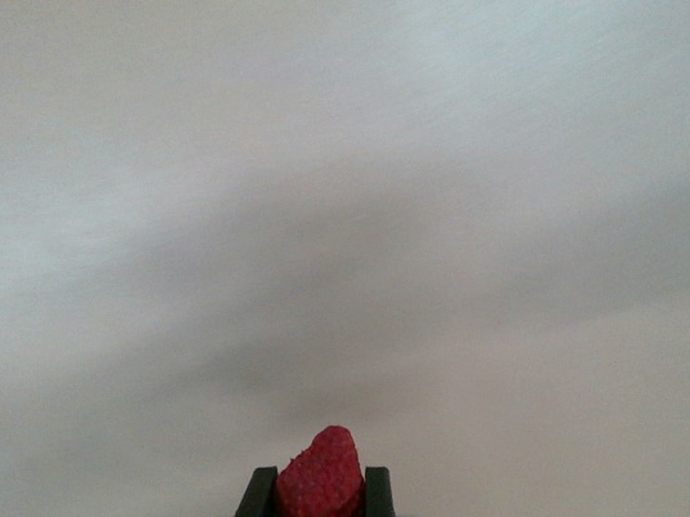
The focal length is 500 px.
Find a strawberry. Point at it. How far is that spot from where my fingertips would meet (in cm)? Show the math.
Where the fingertips would meet: at (321, 493), depth ~ 16.4 cm
Strawberry: at (320, 489), depth ~ 13.7 cm
Ahead = object depth - fingertip depth = 13.7 - 16.4 = -2.7 cm
Right of the fingertips ~ 0.2 cm
Down from the fingertips ~ -1.1 cm
Straight-line distance = sqrt(ahead**2 + right**2 + down**2) = sqrt((-2.7)**2 + 0.2**2 + (-1.1)**2) = 2.9 cm
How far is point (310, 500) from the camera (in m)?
0.134
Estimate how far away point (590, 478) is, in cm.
29.8
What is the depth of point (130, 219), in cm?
26.3
